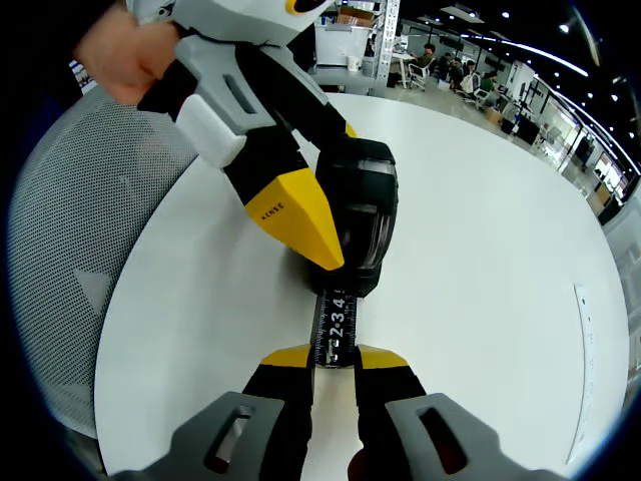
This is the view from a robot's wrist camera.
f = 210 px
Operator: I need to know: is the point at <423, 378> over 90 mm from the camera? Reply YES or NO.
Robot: YES.
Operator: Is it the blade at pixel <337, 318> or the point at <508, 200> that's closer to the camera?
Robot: The blade at pixel <337, 318>.
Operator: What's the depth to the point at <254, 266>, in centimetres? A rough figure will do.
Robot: 16 cm.
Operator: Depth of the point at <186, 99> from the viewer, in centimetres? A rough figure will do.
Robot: 5 cm.
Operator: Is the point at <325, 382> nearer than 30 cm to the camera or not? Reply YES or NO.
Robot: YES.
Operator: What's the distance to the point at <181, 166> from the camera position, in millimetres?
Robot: 238 mm.
